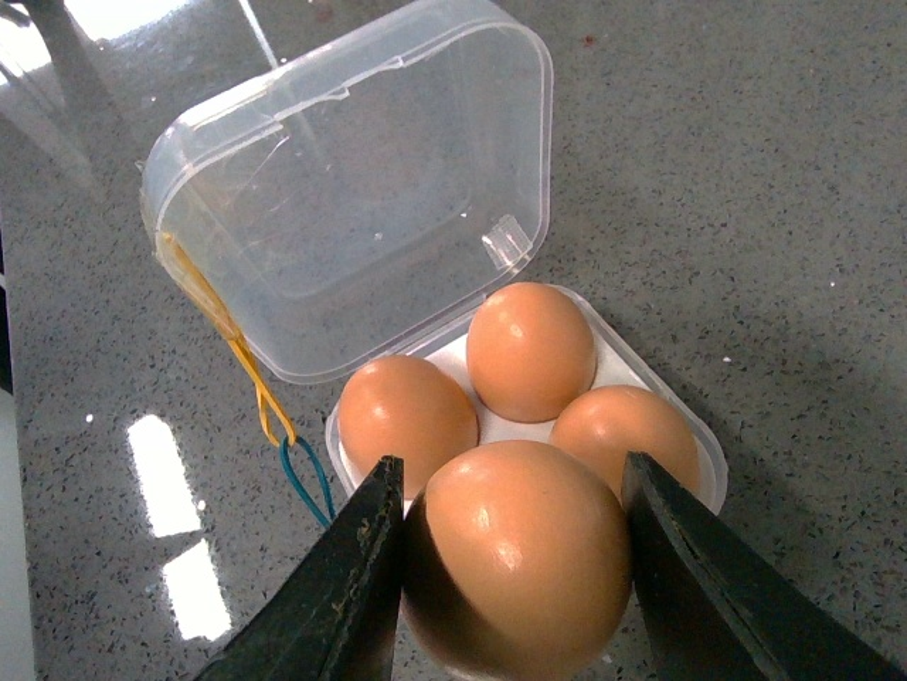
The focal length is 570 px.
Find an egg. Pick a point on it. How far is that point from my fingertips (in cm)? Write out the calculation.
Where the fingertips would meet: pixel (499, 474), depth: about 10.0 cm
Egg: pixel (517, 568), depth: about 8.1 cm
Forward = object depth - fingertip depth = 8.1 - 10.0 = -1.9 cm
Right of the fingertips: about 0.1 cm
Down from the fingertips: about 0.9 cm
Straight-line distance = sqrt(forward^2 + right^2 + down^2) = sqrt((-1.9)^2 + 0.1^2 + 0.9^2) = 2.1 cm
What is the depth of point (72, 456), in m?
0.247
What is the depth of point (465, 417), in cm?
16.8
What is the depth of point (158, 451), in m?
0.238
